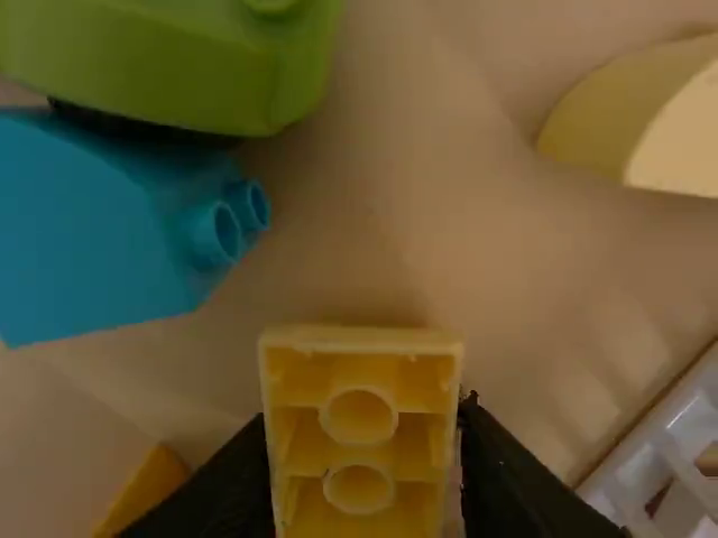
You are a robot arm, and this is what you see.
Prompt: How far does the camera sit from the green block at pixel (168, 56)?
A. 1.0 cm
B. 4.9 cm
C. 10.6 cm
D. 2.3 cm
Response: B. 4.9 cm

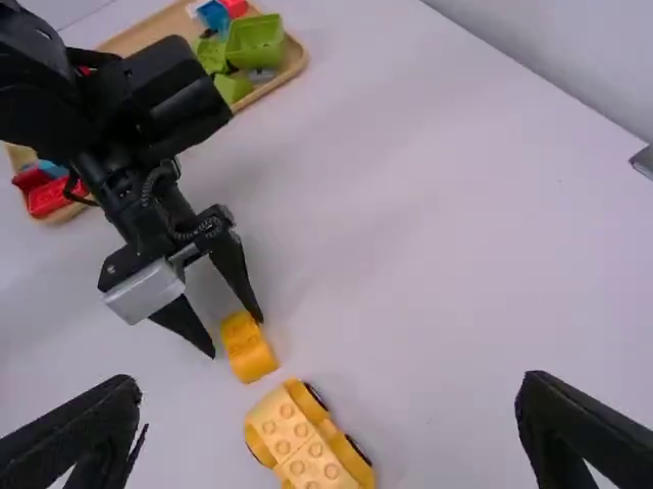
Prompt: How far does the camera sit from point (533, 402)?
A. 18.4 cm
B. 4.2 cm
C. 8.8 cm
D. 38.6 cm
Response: C. 8.8 cm

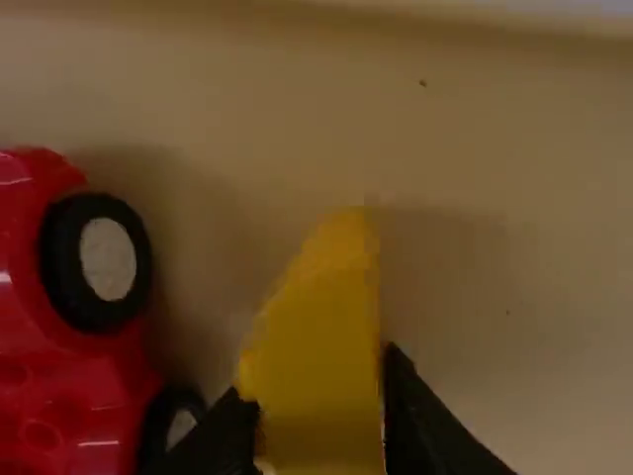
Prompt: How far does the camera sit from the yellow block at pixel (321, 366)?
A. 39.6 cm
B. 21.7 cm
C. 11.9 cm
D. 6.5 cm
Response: D. 6.5 cm

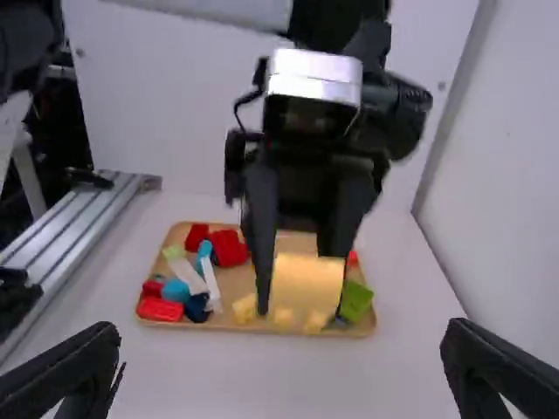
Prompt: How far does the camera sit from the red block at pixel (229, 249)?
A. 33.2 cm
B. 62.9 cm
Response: B. 62.9 cm

